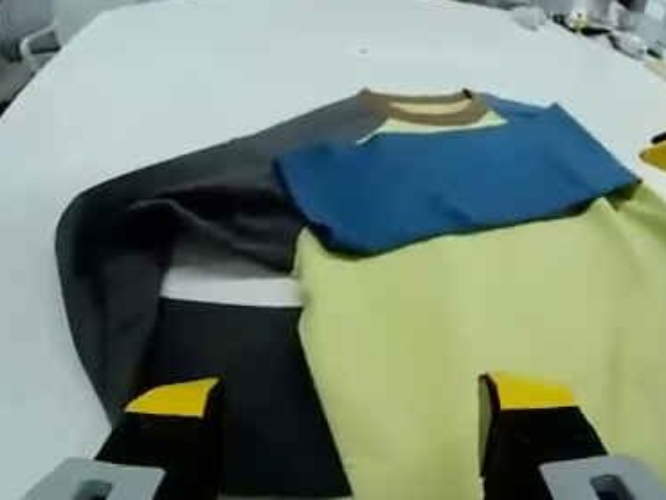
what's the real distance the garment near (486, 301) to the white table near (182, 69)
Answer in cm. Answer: 40.5 centimeters
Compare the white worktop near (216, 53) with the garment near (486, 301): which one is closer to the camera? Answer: The garment
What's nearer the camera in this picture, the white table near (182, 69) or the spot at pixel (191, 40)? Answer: The white table near (182, 69)
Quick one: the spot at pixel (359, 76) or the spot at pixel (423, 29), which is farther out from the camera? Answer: The spot at pixel (423, 29)
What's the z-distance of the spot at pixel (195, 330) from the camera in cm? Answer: 16.6 centimeters
